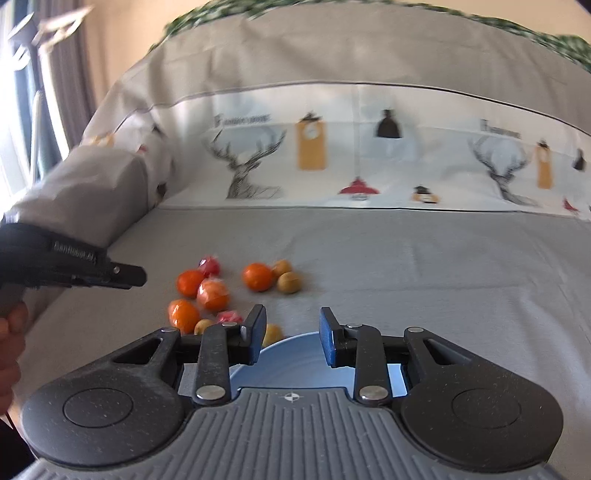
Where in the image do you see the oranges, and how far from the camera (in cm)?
(258, 276), 34.5 cm

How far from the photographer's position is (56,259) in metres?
0.135

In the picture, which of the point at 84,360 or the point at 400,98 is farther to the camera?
the point at 400,98

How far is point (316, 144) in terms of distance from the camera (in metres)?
0.570

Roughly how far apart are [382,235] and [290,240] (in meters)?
0.147

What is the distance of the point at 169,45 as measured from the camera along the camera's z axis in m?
0.521

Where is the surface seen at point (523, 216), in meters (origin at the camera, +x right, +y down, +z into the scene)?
(0.484, -0.064, 0.430)

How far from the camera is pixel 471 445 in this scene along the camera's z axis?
3.4 cm

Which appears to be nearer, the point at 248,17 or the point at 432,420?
the point at 432,420

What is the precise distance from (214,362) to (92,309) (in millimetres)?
373

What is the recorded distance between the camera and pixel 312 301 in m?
0.331

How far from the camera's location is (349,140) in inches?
21.80

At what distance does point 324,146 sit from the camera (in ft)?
1.863

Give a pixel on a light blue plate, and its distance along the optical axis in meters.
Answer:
(296,358), 0.248 meters

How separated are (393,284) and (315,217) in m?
0.199

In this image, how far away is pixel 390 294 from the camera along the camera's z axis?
32.6cm

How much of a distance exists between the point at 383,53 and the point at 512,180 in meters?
0.427

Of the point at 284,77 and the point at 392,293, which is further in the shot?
the point at 284,77

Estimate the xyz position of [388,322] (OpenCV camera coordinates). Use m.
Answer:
(0.108, 0.085, 0.293)
